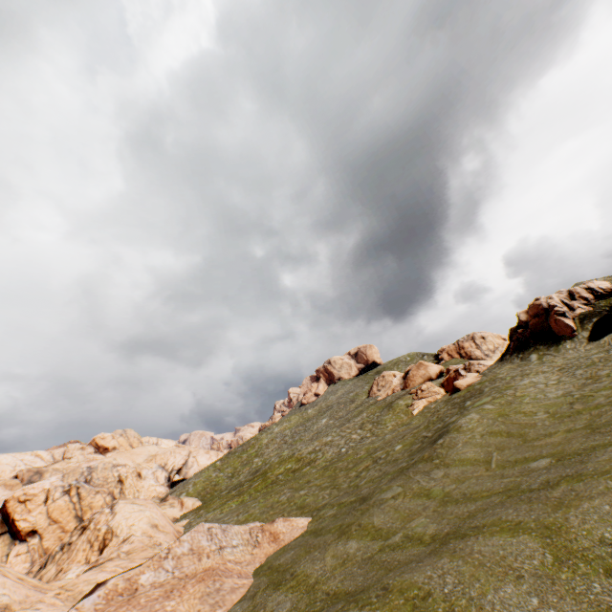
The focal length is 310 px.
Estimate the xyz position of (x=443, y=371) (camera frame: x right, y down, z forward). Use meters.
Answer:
(31.45, 15.01, 70.12)

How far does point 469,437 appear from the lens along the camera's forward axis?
17.4 m

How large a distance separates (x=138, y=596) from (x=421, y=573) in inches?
457

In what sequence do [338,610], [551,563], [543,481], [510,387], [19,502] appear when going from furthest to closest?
[19,502] > [510,387] > [543,481] > [338,610] > [551,563]

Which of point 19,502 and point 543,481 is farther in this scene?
point 19,502

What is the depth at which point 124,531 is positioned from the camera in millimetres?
28781

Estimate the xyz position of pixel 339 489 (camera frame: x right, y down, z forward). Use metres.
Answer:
(2.77, 14.94, 24.97)

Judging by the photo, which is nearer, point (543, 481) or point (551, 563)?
point (551, 563)

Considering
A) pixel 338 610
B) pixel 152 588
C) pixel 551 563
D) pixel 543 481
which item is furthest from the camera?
pixel 152 588

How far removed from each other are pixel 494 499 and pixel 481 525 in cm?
247

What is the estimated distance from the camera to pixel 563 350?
28.6 metres

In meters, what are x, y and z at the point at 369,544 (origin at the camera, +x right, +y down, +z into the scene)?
(2.24, 8.41, 10.79)

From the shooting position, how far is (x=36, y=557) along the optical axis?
52.2m

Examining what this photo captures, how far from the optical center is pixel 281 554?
47.4 ft

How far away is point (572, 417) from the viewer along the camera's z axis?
50.8ft

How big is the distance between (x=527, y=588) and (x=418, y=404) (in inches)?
2007

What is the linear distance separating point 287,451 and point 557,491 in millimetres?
63840

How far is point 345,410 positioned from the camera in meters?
78.1

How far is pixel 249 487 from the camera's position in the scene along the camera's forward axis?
46.7m

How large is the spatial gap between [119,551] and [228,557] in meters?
11.5

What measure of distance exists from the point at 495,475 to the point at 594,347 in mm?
22693

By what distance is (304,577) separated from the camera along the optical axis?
1025 cm
